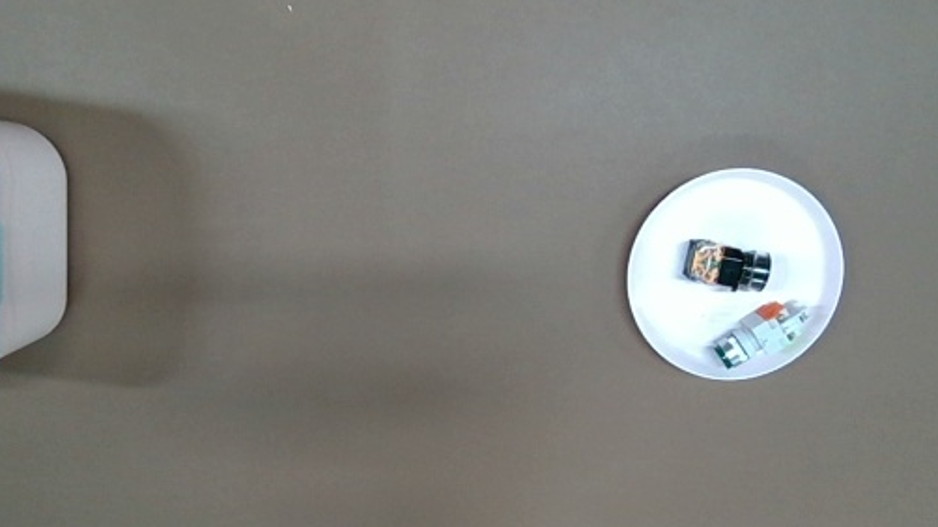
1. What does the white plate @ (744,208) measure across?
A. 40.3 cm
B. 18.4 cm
B. 18.4 cm
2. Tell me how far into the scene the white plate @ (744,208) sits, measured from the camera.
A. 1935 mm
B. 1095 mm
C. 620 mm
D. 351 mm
C. 620 mm
